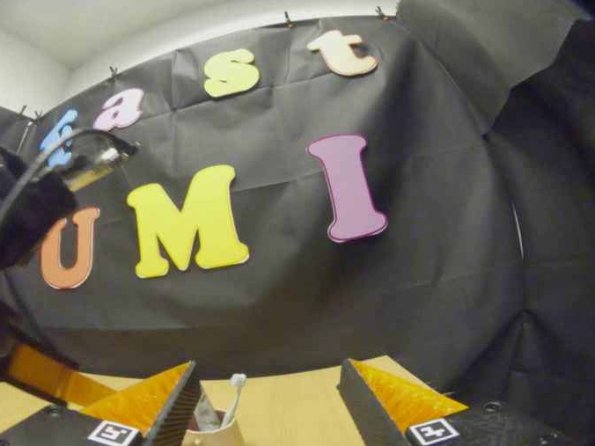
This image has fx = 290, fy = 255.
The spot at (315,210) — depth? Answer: I'd estimate 70.3 cm.
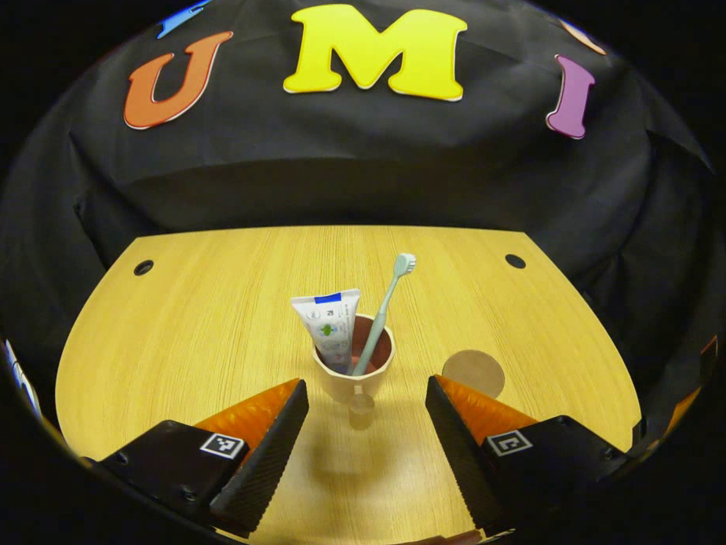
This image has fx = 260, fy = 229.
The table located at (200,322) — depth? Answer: I'd estimate 29.0 cm.
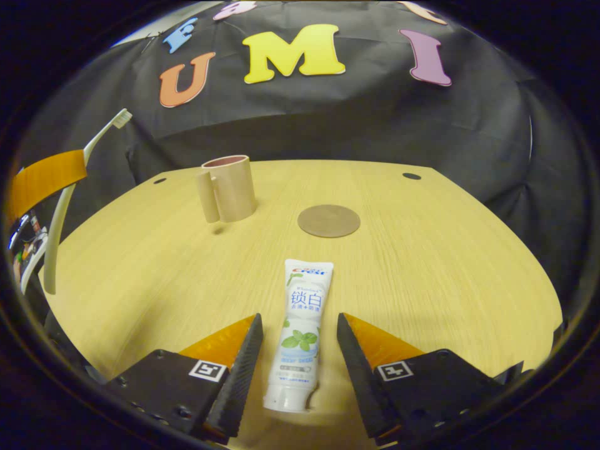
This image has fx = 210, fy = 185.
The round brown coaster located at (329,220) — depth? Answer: I'd estimate 28.9 cm.
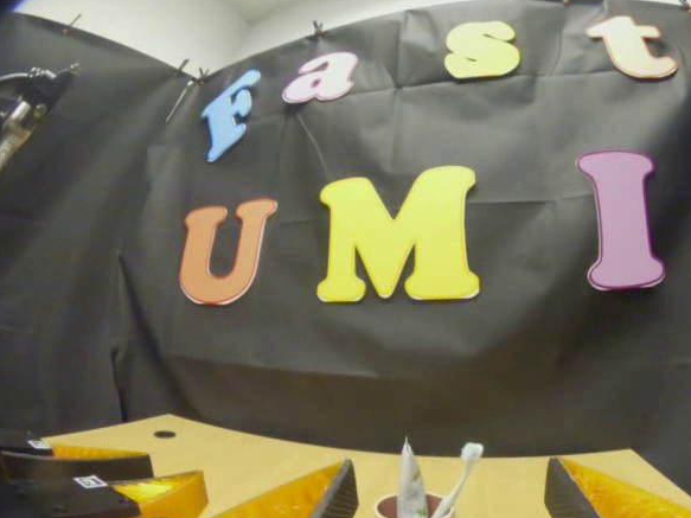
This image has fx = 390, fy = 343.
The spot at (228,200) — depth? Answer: I'd estimate 107.4 cm.
